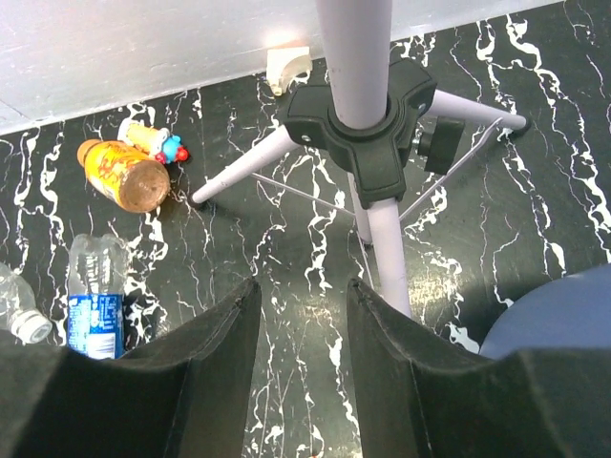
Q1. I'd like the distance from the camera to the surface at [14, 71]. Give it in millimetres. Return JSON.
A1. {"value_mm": 419}

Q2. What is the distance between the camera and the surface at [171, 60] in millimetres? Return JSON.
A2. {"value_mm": 435}

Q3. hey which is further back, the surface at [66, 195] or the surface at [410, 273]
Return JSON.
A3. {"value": "surface at [66, 195]"}

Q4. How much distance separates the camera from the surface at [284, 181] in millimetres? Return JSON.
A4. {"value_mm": 432}

